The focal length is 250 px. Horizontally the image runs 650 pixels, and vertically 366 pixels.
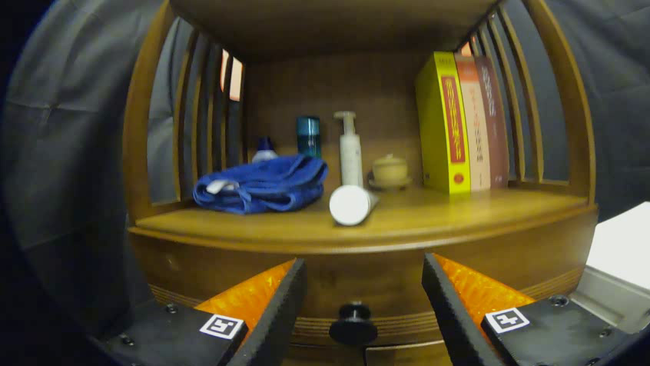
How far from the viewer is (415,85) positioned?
0.52m

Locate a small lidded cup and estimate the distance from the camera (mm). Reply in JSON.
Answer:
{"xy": [389, 171], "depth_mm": 495}

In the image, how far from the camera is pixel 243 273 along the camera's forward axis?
24.3 centimetres

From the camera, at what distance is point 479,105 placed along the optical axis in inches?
13.75

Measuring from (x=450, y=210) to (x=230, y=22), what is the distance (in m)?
0.53

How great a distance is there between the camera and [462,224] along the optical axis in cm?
20.6

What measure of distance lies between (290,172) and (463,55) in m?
0.38

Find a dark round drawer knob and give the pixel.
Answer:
(353, 324)

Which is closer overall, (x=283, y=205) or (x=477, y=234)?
(x=477, y=234)

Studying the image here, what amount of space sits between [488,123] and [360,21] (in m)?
0.33

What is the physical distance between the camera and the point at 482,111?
35.0 cm

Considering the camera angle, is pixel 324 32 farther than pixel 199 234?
Yes

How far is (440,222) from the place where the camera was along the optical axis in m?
0.22

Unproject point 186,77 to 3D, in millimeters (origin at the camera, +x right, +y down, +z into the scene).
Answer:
(-259, -206, 365)

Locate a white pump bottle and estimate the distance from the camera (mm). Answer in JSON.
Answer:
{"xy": [350, 149], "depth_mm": 533}

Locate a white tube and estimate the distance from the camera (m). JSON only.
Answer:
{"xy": [353, 204], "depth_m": 0.251}

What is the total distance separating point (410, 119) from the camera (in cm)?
54.2

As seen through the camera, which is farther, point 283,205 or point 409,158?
point 409,158

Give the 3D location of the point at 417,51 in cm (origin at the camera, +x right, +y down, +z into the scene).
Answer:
(21.7, -37.0, 50.5)

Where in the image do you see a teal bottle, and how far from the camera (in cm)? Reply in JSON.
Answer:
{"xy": [309, 135], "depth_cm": 55.2}

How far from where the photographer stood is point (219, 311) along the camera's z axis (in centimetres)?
9.1

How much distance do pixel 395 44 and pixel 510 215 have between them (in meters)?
0.50

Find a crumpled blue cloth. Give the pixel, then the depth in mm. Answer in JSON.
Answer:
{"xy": [263, 185], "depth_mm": 337}
